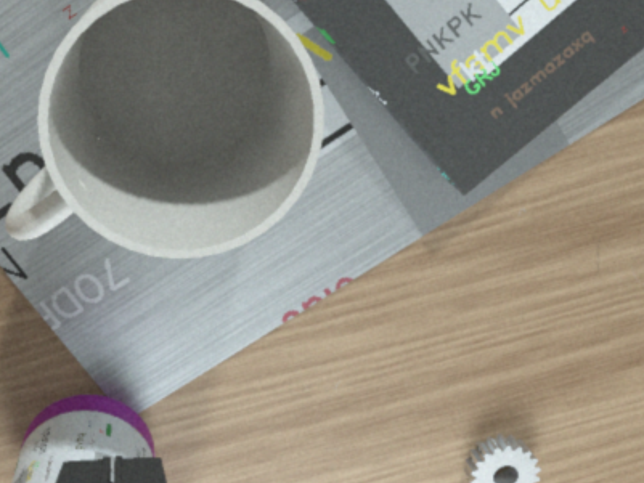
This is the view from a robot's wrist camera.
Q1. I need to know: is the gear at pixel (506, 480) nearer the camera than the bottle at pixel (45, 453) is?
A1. no

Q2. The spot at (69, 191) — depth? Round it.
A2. around 26 cm

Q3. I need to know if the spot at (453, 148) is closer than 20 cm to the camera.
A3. no

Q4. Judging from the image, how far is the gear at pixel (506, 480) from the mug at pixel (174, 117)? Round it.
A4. around 26 cm

